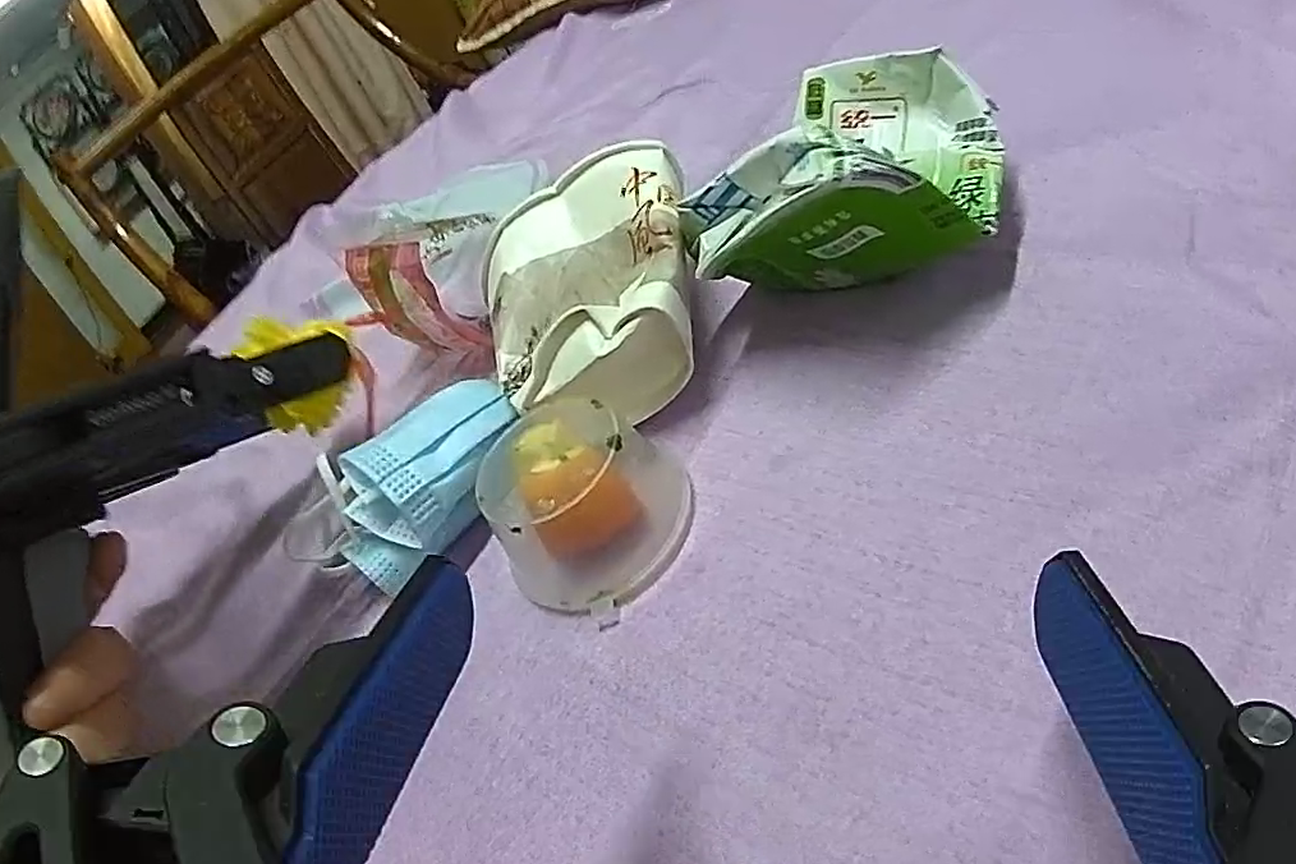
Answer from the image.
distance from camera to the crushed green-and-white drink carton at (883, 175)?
~0.194 meters
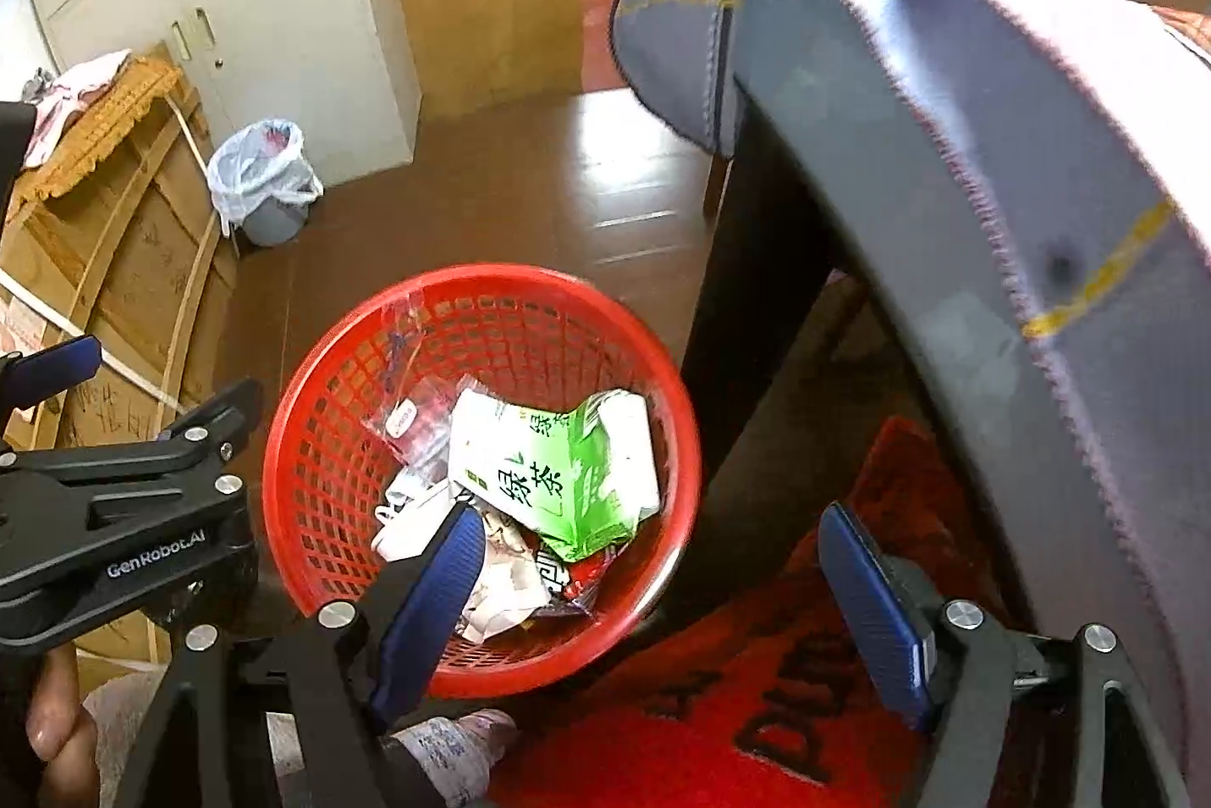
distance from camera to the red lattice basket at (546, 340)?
~0.297 meters
